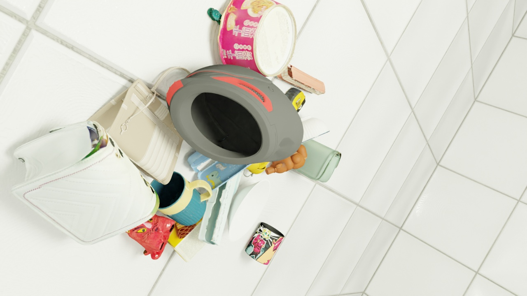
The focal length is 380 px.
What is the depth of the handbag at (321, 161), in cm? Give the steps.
Endpoints: (302, 143), (339, 161)
True span: about 12.1 cm
Span in the image = sqrt((339 - 302)^2 + (161 - 143)^2) = 41 px
Distance from the camera = focal length * true span / span in the image = 380 * 12.1 / 41 = 112.1 cm
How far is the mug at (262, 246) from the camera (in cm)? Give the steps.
Endpoints: (273, 227), (254, 259)
True span: about 11.5 cm
Span in the image = sqrt((273 - 254)^2 + (259 - 227)^2) = 37 px
Distance from the camera = focal length * true span / span in the image = 380 * 11.5 / 37 = 118.1 cm
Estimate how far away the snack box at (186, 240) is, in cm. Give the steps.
Endpoints: (201, 219), (185, 261)
True span: about 10.3 cm
Span in the image = sqrt((201 - 185)^2 + (261 - 219)^2) = 45 px
Distance from the camera = focal length * true span / span in the image = 380 * 10.3 / 45 = 87.0 cm
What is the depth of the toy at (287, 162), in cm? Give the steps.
Endpoints: (266, 174), (306, 150)
True span: about 12.8 cm
Span in the image = sqrt((306 - 266)^2 + (174 - 150)^2) = 47 px
Distance from the camera = focal length * true span / span in the image = 380 * 12.8 / 47 = 103.5 cm
